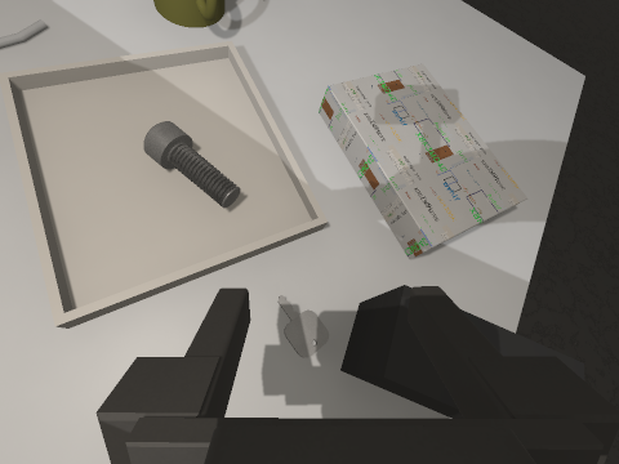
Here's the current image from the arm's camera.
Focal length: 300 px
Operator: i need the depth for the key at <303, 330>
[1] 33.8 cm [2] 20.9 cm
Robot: 2
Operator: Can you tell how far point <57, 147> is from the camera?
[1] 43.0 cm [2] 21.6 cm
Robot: 2
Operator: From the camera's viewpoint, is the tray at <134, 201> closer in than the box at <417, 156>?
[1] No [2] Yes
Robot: 2
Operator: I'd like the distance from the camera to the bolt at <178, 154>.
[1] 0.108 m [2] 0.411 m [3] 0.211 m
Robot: 3
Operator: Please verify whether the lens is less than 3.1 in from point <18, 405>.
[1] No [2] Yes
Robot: 1
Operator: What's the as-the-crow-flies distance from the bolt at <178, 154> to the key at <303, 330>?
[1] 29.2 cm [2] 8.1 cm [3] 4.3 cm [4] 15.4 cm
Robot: 4
